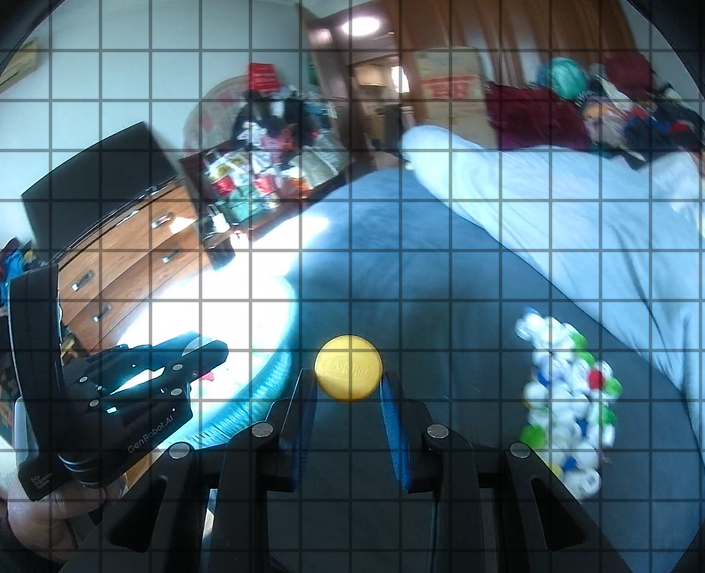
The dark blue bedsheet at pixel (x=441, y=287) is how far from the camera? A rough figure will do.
about 52 centimetres

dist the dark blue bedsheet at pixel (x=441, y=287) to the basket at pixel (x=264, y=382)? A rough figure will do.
about 36 centimetres

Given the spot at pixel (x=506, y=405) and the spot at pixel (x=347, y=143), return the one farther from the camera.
the spot at pixel (x=347, y=143)

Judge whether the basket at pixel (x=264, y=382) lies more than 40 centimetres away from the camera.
no

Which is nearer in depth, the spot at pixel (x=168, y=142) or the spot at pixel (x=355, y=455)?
the spot at pixel (x=355, y=455)

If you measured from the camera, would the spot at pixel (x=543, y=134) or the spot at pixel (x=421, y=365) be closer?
the spot at pixel (x=421, y=365)

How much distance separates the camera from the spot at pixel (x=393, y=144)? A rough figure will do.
about 356 centimetres

